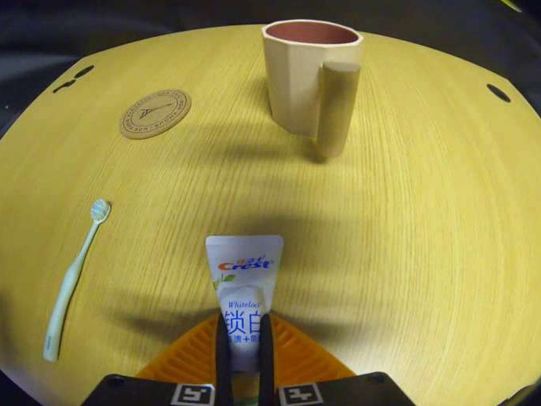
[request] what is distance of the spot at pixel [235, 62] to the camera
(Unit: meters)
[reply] Roughly 0.305 m.
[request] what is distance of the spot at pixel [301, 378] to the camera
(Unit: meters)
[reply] Roughly 0.074 m.
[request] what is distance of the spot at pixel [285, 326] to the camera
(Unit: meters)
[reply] Roughly 0.122 m.
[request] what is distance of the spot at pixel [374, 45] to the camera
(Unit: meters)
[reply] Roughly 0.335 m.
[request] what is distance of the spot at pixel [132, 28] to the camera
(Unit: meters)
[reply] Roughly 0.372 m.
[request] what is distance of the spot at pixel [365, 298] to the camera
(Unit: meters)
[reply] Roughly 0.155 m.
